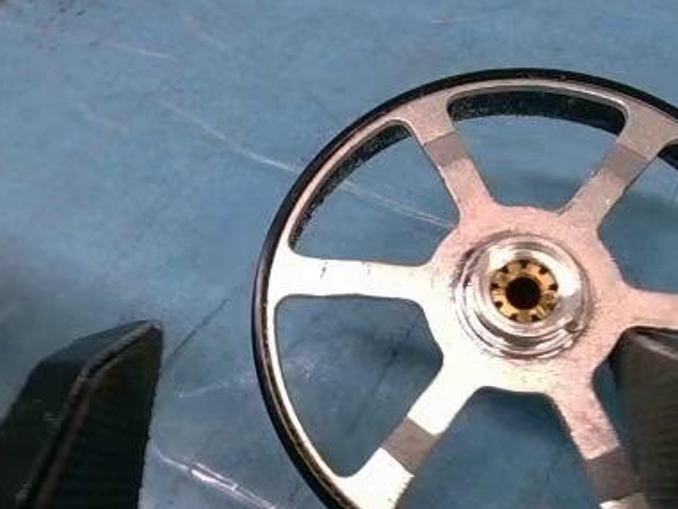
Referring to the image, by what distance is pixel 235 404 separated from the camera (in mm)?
145

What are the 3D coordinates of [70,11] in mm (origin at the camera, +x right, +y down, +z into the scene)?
(-105, -95, 270)

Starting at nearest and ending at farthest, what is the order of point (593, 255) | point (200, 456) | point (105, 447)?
1. point (105, 447)
2. point (593, 255)
3. point (200, 456)

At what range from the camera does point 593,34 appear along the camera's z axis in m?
0.187

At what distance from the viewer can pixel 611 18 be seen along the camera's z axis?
0.617 feet

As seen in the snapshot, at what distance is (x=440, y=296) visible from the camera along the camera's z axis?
0.107m

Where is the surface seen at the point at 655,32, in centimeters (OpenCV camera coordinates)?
(8.0, -5.6, 18.1)

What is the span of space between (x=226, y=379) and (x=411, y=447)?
55mm

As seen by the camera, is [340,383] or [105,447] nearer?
[105,447]

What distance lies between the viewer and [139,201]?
0.192 meters

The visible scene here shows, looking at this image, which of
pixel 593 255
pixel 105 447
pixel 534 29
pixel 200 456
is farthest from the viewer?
pixel 534 29

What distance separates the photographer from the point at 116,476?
0.080 m

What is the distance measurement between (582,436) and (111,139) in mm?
166

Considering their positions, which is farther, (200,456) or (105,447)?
(200,456)

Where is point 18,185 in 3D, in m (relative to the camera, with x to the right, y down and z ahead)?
(-0.099, -0.021, 0.211)

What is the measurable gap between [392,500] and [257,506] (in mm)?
34

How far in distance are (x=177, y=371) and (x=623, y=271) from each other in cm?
9.6

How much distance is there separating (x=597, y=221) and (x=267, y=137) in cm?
10.8

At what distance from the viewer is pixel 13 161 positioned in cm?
22.0

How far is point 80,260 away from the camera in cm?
18.4

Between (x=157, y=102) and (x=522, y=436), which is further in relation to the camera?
(x=157, y=102)

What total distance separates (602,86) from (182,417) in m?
0.103

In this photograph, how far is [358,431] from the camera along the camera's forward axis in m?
0.135
